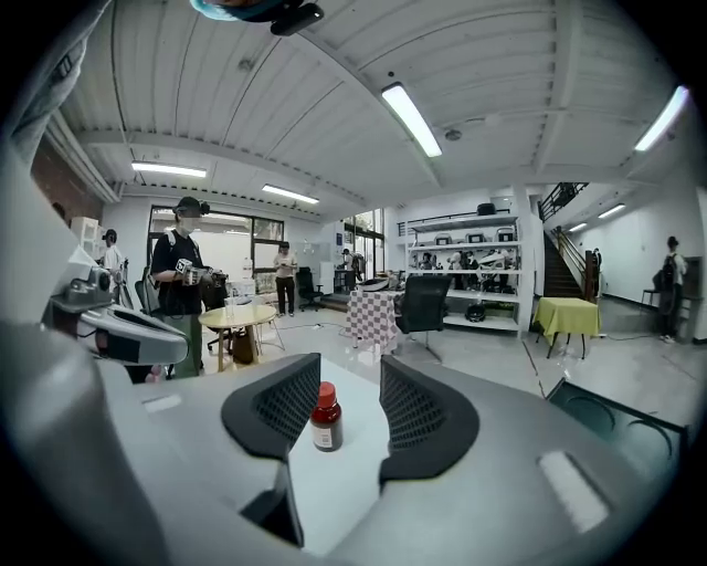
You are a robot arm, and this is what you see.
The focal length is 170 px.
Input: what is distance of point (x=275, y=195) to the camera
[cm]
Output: 369.6 centimeters
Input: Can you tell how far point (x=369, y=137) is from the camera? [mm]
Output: 1935 millimeters
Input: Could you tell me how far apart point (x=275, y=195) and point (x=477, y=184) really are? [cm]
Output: 444.5 centimeters
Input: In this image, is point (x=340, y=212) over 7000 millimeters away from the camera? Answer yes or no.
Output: no
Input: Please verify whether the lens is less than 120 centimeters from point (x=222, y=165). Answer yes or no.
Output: no
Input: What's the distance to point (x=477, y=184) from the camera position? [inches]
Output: 98.1 inches
